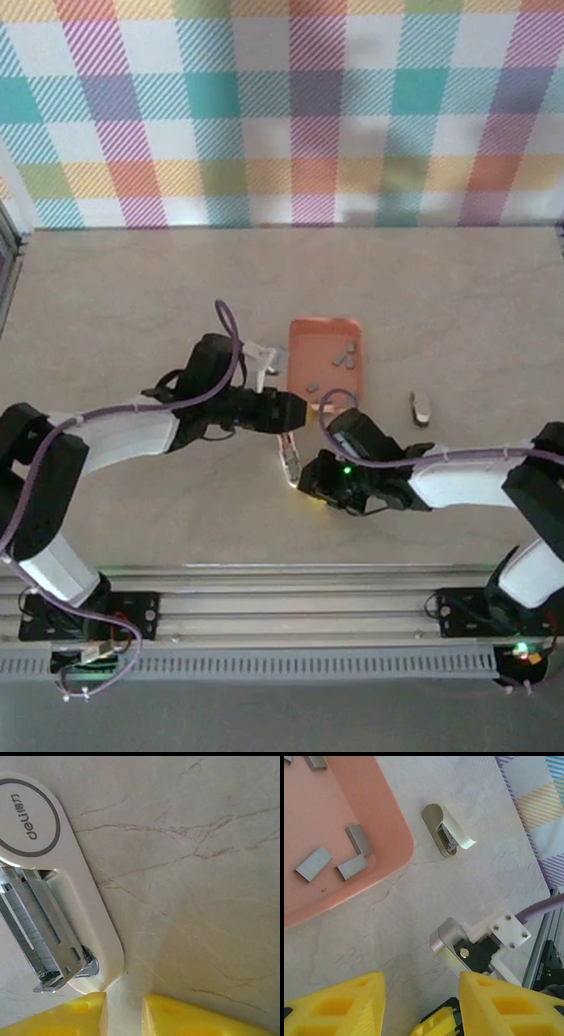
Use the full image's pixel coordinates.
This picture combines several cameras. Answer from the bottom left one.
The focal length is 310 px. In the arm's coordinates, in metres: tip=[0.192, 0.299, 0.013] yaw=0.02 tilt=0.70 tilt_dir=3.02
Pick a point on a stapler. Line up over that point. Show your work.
Stapler: pixel (73, 891)
Going straight down, the gripper lands at: (132, 1001)
Gap right in the image ~ -0.013 m
Gap up in the image ~ 0.036 m
Image right, in the arm's axes = (cos(yaw), sin(yaw)) = (cos(0.02), sin(0.02)) = (1.000, 0.020)
Image up, in the arm's axes = (-sin(yaw), cos(yaw)) = (-0.020, 1.000)
Move = gap right * image right + gap up * image up = -0.013 * (1.000, 0.020) + 0.036 * (-0.020, 1.000) = (-0.014, 0.036) m
Target = tip + move = (0.192, 0.299) + (-0.014, 0.036) = (0.178, 0.335) m
Length of the move = sqrt((-0.014)**2 + 0.036**2) = 0.039 m
Already lined up (within 0.02 m)? 0.039 >= 0.02, so no
